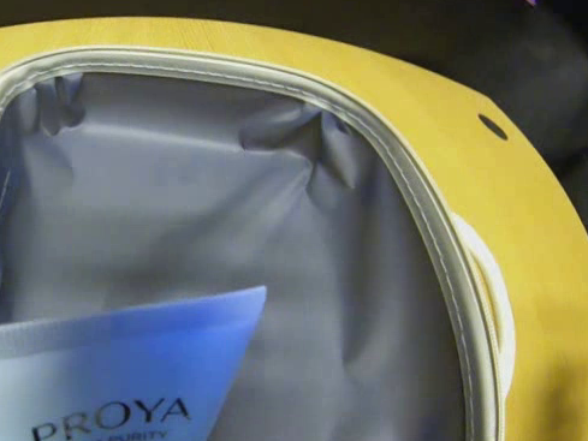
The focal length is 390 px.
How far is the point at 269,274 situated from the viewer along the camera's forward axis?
185mm

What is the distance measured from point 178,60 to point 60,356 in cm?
18.4

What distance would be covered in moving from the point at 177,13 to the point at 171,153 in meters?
0.30

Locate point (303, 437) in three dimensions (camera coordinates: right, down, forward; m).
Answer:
(0.013, 0.099, 0.139)

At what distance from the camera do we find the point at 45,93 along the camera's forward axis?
0.16 m

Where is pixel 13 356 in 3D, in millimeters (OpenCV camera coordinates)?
(-43, 24, 44)

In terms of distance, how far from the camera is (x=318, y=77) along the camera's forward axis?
20.8cm

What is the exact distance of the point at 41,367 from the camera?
47mm

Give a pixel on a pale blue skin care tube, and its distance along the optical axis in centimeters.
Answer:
(100,406), 5.3 centimeters

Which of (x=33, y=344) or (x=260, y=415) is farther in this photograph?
(x=260, y=415)

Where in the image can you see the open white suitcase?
(458, 256)

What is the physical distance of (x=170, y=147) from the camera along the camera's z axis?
21.2 cm

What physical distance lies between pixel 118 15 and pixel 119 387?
46.2 centimetres

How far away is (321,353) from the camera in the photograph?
168 millimetres

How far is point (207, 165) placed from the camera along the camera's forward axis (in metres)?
0.21

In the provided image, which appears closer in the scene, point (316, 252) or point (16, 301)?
point (16, 301)

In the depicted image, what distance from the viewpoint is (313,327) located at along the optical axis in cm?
17.5

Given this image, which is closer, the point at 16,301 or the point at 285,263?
the point at 16,301

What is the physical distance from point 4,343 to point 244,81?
0.19 m
